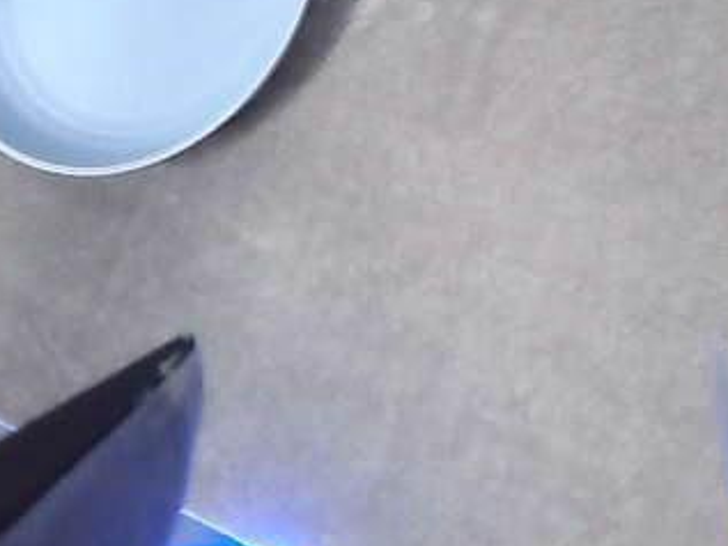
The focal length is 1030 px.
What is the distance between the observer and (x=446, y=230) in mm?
398

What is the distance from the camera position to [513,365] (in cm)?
38.5

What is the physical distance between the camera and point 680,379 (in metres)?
0.359

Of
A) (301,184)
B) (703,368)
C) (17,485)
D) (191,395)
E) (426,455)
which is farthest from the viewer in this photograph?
(301,184)

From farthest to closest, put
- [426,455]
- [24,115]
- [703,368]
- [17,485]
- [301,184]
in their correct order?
[24,115], [301,184], [426,455], [703,368], [17,485]

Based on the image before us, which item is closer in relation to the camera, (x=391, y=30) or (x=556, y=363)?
(x=556, y=363)

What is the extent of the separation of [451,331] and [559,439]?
56 millimetres

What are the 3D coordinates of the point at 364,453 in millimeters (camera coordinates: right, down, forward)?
(1, 69, 409)

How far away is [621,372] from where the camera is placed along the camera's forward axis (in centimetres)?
36.8

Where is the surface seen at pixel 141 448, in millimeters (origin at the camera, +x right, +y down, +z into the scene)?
(-22, 17, 109)

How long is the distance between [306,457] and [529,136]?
15.2cm

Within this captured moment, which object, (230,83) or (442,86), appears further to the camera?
(230,83)

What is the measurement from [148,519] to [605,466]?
0.280 metres

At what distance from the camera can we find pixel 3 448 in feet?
0.334

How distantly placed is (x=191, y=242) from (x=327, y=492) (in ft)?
0.387

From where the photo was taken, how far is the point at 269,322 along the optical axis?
42.9 cm

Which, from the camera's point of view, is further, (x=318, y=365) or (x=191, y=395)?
(x=318, y=365)

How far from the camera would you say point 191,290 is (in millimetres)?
445

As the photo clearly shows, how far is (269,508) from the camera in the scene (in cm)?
42.4

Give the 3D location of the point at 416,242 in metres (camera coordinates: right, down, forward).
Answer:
(0.020, -0.012, 0.403)

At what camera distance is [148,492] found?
4.45 inches

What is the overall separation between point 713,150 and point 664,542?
0.451ft

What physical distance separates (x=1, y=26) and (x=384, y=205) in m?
0.210
